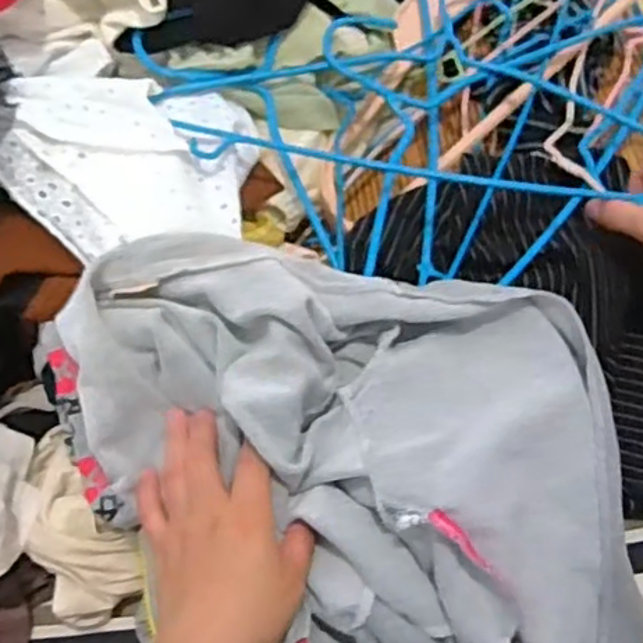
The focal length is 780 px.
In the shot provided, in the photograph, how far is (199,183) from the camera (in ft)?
1.89

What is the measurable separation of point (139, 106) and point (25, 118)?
0.253 feet

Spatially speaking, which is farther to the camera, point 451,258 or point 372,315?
point 451,258

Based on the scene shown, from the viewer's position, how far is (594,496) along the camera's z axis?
48.2 cm

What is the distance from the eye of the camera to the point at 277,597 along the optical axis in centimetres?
42.5

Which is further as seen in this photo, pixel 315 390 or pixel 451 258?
pixel 451 258

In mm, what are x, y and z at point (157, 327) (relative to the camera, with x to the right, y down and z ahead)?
(-99, 6, 482)

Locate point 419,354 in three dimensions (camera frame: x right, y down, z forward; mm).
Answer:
(64, 23, 500)

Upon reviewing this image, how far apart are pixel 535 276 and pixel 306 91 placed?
0.756 feet

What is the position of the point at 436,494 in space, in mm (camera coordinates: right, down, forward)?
(67, 102, 441)

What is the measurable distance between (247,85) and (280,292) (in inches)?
8.53

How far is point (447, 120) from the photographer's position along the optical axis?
736 mm

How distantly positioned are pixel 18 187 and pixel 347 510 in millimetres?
304

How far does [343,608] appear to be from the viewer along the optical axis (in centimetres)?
44.2

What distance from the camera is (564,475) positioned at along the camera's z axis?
0.48m

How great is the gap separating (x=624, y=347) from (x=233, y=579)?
0.35m

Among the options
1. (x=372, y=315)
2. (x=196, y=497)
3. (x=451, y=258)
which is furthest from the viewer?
(x=451, y=258)

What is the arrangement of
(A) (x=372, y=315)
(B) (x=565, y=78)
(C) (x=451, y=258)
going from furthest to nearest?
1. (B) (x=565, y=78)
2. (C) (x=451, y=258)
3. (A) (x=372, y=315)

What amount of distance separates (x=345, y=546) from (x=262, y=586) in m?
0.06

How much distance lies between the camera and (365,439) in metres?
0.46

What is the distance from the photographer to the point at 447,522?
1.400 ft

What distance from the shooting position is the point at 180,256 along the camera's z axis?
1.642ft
